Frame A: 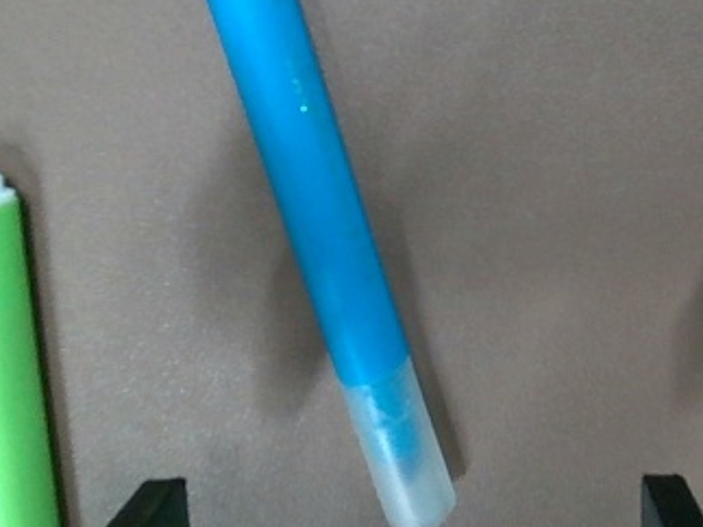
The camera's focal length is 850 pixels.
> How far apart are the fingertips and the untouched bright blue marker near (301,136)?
It measures 7.3cm.
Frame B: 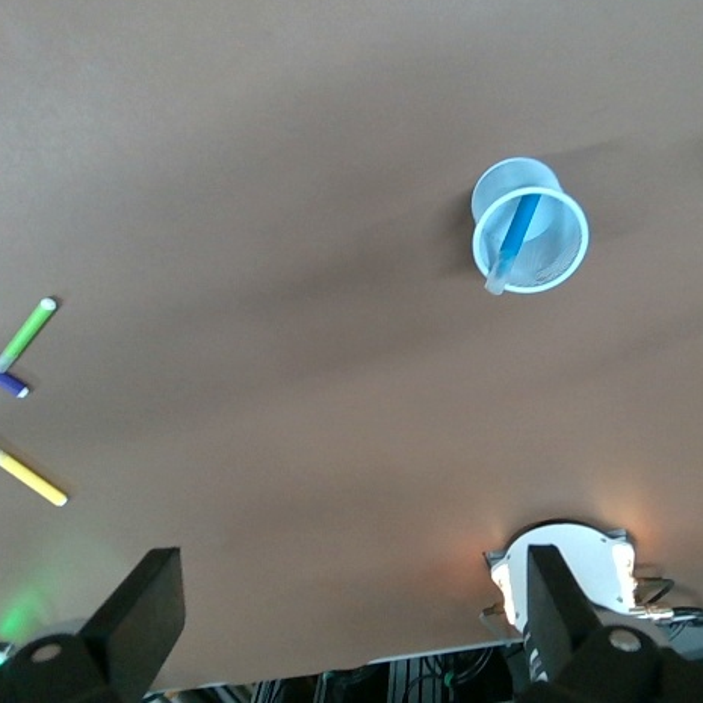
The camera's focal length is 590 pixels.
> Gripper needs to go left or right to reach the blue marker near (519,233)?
Right, I think.
